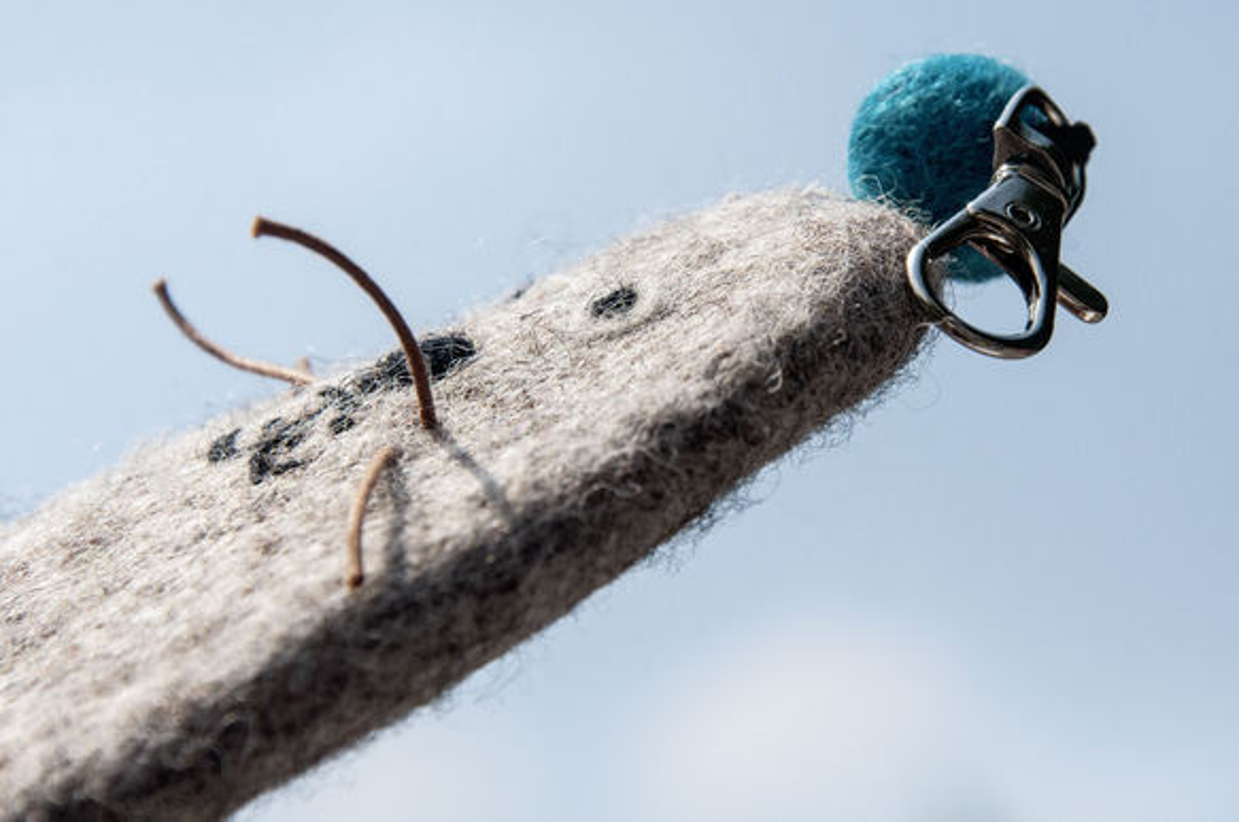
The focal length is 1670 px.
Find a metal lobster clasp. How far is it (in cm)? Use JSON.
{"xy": [1021, 226], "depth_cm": 20.0}
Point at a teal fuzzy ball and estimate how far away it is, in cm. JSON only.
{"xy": [931, 134], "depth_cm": 21.8}
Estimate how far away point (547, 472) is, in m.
0.175
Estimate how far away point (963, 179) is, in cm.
21.8
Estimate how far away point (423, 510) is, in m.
0.177
